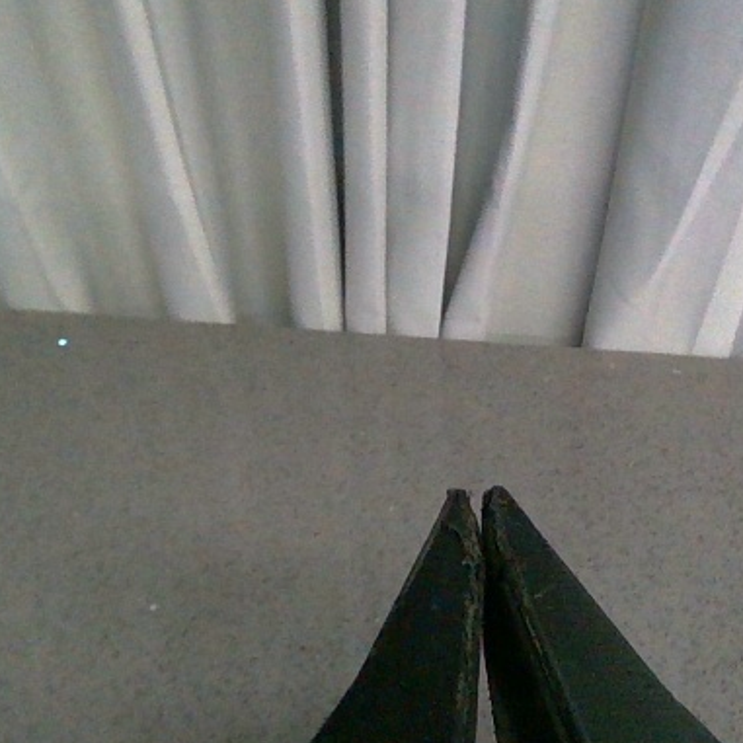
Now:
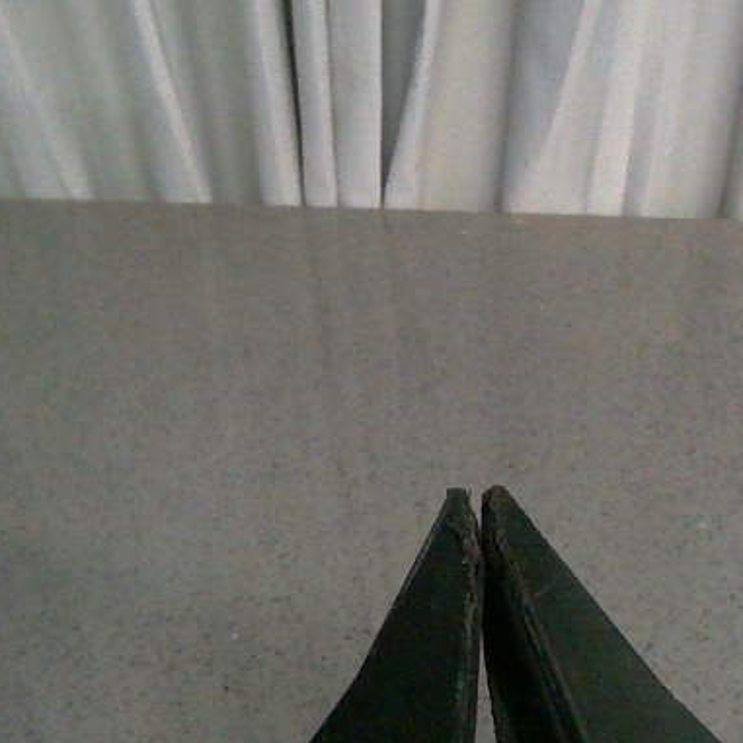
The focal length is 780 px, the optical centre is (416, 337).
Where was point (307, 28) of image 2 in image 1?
[363, 135]
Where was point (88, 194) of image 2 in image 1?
[85, 306]
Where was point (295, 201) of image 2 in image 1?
[335, 326]
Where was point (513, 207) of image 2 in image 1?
[602, 343]
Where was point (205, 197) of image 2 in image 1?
[226, 317]
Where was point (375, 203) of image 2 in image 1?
[433, 332]
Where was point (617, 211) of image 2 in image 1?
[727, 353]
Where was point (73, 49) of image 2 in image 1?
[69, 143]
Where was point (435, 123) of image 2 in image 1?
[513, 246]
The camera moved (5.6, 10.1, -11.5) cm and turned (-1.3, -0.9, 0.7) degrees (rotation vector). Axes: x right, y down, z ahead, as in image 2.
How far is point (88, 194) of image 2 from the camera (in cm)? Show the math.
In image 1: (85, 306)
Lens distortion: small
Without the rotation = (85, 306) rotated by (1.3, 0.9, -0.7) degrees = (99, 292)
Disparity in y = 292 - 194 = 98 px
Pixels from centre = 292 - 337 = -45 px
Depth = (focal length * move down - pixels from centre * move ahead) / disparity = (780 * 10.1 - (-45) * (-11.5)) / 98 = (7878 - 517.5) / 98 = 7360.5 / 98 = 75.1 cm
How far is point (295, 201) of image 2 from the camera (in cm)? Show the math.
In image 1: (335, 326)
Lens distortion: small
Without the rotation = (335, 326) rotated by (1.3, 0.9, -0.7) degrees = (347, 309)
Disparity in y = 309 - 201 = 108 px
Pixels from centre = 309 - 337 = -28 px
Depth = (focal length * move down - pixels from centre * move ahead) / disparity = (780 * 10.1 - (-28) * (-11.5)) / 108 = (7878 - 322) / 108 = 7556 / 108 = 70.0 cm
